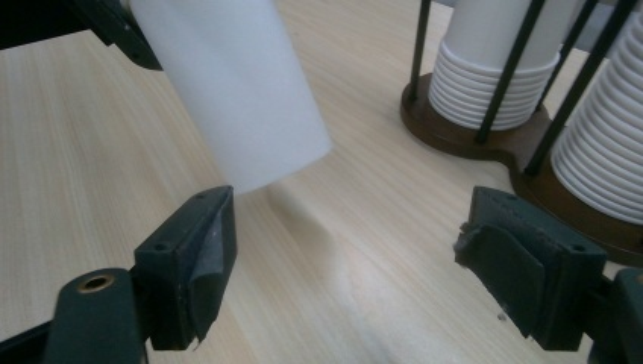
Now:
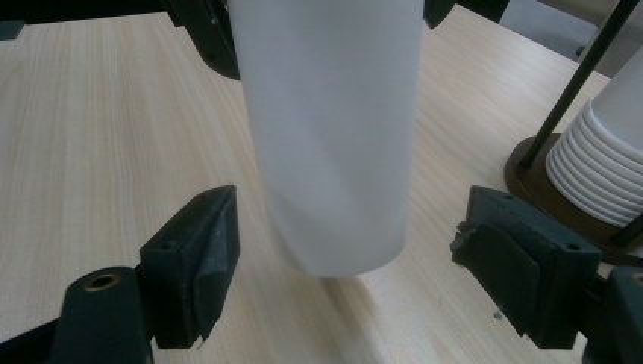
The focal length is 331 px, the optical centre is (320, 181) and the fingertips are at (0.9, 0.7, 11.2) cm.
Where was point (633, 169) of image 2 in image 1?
[479, 81]
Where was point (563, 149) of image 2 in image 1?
[434, 79]
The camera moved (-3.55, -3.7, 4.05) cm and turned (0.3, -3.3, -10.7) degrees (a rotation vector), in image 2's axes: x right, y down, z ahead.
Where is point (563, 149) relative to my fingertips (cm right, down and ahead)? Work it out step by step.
Same point in image 1: (434, 79)
Lens distortion: small
Without the rotation = (434, 79) rotated by (-0.3, 3.3, 10.7) degrees = (473, 104)
Disparity in x = 473 - 563 = -90 px
Pixels from centre = 473 - 320 = 153 px
Depth = (focal length * move right - pixels from centre * move ahead) / disparity = (331 * (-3.55) - 153 * 4.05) / (-90) = (-1175.05 - 619.65) / (-90) = -1794.7 / (-90) = 19.9 cm
Right of the camera = (x - centre x) * depth / focal length = (563 - 320) * 19.9 / 331 = 14.6 cm
Down from the camera = (y - centre y) * depth / focal length = (149 - 181) * 19.9 / 331 = -1.9 cm
From the fingertips = (right, down, depth) - fingertips = (14.6, -1.9, 19.9) - (0.9, 0.7, 11.2) = (13.7, -2.6, 8.7) cm
Between the fingers? no
